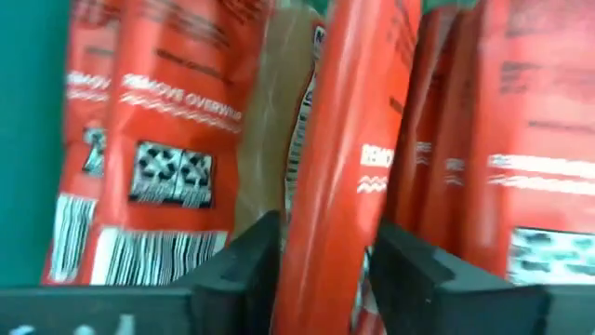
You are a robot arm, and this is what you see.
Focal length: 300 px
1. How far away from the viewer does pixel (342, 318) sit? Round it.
about 7 cm
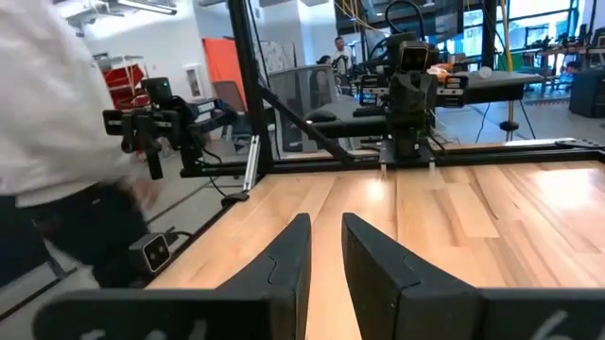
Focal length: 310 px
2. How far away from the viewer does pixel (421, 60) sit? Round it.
about 55 cm
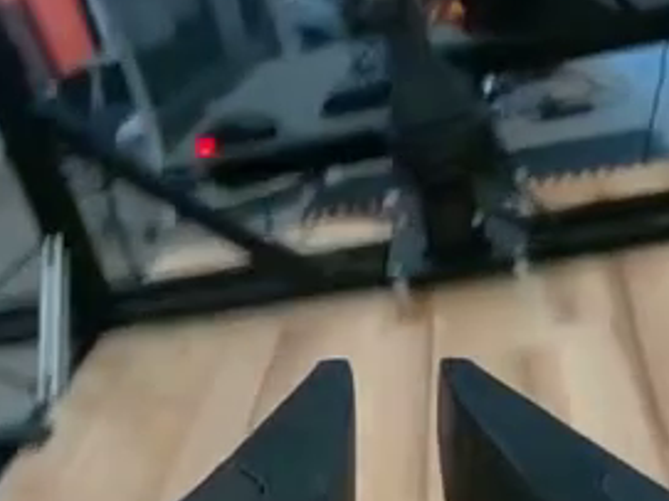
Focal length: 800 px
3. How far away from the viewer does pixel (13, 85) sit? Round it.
about 71 cm
